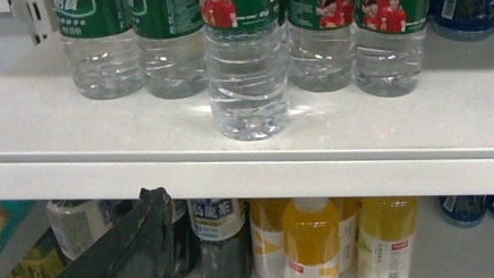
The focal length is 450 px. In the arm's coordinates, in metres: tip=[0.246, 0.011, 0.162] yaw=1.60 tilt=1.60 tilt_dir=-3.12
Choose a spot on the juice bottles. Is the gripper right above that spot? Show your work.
Juice bottles: pixel (312, 257)
Spot straight below the gripper: below the image
Offset right in the image ≈ -0.011 m
Offset up in the image ≈ 0.266 m
Image right, in the arm's axes = (cos(yaw), sin(yaw)) = (cos(1.60), sin(1.60)) = (-0.029, 1.000)
Image up, in the arm's axes = (-sin(yaw), cos(yaw)) = (-1.000, -0.029)
Move = offset right × image right + offset up × image up = -0.011 × (-0.029, 1.000) + 0.266 × (-1.000, -0.029) = (-0.266, -0.019) m
Goal = tip + move = (0.246, 0.011) + (-0.266, -0.019) = (-0.020, -0.008) m
Distance to move = √((-0.266)² + (-0.019)²) = 0.267 m
Lined up (within 0.02 m)? 0.267 ≥ 0.02, so no
